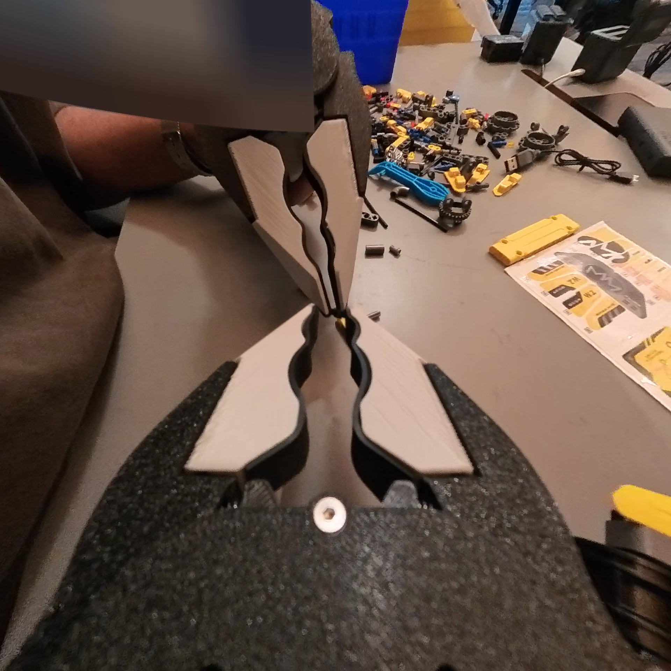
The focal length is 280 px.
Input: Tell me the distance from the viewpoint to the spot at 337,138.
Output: Roughly 15.2 cm.
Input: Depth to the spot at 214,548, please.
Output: Close to 4.7 cm.
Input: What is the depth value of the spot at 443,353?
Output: It's 19.9 cm away.
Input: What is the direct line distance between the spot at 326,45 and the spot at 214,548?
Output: 20.6 cm or so.
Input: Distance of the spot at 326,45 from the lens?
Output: It's roughly 14.2 cm from the lens.
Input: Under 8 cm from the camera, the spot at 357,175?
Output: no
